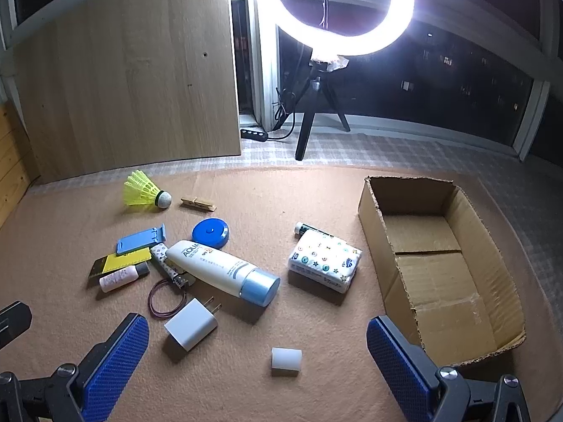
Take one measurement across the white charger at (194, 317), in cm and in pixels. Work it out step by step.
Actual size: about 3.9 cm
Endpoints: (184, 306), (208, 334)
Size in the image = sqrt((208 - 184)^2 + (334 - 306)^2) = 37 px
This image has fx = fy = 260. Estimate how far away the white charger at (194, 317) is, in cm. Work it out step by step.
Distance = focal length * actual size / size in the image = 260 * 3.9 / 37 = 27.4 cm
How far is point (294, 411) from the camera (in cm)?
20.8
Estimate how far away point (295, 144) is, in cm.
51.9
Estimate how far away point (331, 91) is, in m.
0.479
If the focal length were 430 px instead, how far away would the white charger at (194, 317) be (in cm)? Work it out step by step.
Distance = focal length * actual size / size in the image = 430 * 3.9 / 37 = 45.3 cm
